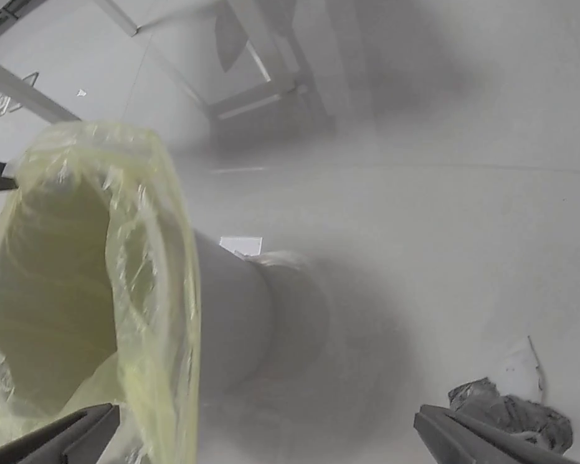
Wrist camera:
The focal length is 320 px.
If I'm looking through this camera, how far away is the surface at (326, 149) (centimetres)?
42.2 cm from the camera.
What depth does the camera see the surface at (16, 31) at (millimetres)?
Approximately 1103 mm.
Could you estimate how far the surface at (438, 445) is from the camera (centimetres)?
Around 7.8 cm.
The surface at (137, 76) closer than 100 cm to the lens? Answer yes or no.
yes
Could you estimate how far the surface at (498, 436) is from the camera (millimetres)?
62 mm or so.
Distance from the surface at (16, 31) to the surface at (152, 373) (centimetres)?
Best guess: 190.5 cm.
